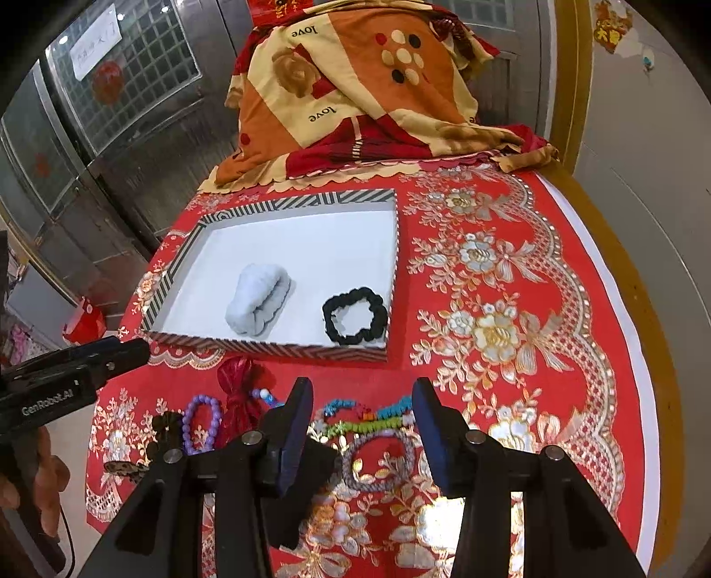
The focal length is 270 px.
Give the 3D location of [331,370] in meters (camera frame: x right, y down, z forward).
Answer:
(-0.025, 0.052, 0.256)

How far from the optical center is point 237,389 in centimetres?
22.9

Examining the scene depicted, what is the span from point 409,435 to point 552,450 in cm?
16.1

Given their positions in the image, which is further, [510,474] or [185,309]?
[185,309]

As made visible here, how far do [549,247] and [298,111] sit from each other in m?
0.541

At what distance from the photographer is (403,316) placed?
0.274 meters

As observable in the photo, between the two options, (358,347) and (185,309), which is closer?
(358,347)

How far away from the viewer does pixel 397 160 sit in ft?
1.448

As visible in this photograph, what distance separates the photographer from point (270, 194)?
455 mm

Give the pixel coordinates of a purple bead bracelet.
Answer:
[202,423]

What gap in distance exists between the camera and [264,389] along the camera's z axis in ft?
0.815

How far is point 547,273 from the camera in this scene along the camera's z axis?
10.60 inches

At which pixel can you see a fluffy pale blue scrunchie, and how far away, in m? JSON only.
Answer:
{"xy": [257, 303], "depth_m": 0.271}

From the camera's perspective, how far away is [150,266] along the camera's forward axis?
403 mm

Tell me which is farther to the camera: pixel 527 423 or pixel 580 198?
pixel 580 198

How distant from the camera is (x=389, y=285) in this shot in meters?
0.293

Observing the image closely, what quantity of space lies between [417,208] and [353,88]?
0.314 meters

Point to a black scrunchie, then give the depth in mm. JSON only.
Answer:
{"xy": [355, 316], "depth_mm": 280}

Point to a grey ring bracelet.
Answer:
(377, 463)

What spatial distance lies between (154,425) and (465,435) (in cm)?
30.8

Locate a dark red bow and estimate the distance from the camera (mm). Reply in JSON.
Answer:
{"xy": [237, 400], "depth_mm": 223}

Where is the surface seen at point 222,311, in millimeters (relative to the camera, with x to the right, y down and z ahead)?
(-172, -5, 317)
